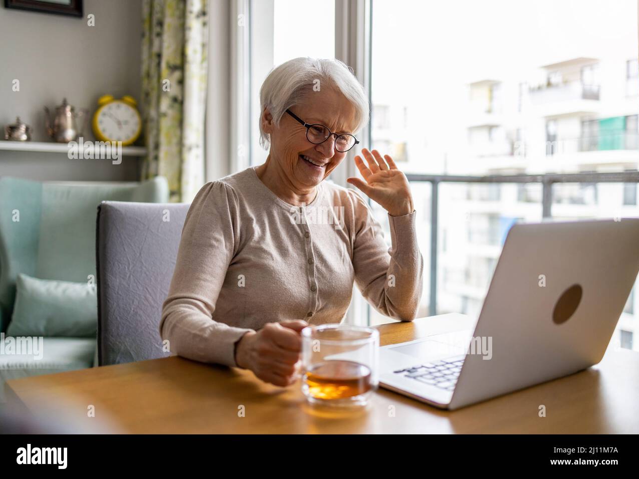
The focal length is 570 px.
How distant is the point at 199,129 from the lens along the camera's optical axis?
2941mm

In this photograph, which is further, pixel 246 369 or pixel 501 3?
pixel 501 3

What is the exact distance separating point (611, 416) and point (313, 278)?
692 millimetres

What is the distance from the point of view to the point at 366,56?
224cm

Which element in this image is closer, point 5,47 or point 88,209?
point 88,209

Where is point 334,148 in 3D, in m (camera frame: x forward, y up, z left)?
(1.36, 0.22, -0.04)

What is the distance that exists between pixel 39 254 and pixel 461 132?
182 cm

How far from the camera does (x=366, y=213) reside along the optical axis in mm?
1523

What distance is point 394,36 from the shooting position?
2273 mm

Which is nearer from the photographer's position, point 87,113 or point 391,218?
point 391,218

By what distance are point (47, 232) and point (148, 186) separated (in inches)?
20.1

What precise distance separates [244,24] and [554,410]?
2635mm

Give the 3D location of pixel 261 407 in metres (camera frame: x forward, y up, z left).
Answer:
(0.75, -0.22, 0.08)

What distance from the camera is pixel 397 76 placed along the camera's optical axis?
233 cm

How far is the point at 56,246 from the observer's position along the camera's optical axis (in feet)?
7.96

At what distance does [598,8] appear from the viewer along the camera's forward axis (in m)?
1.58

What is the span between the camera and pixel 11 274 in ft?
7.51

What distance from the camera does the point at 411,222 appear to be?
4.40 feet

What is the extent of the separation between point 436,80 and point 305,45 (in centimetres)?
65

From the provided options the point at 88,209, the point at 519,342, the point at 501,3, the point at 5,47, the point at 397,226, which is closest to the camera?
the point at 519,342

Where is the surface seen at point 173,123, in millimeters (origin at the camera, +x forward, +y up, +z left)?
(2993, 609, 766)

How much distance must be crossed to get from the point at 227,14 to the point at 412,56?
1186 millimetres

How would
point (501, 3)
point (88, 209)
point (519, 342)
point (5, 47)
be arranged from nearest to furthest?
1. point (519, 342)
2. point (501, 3)
3. point (88, 209)
4. point (5, 47)
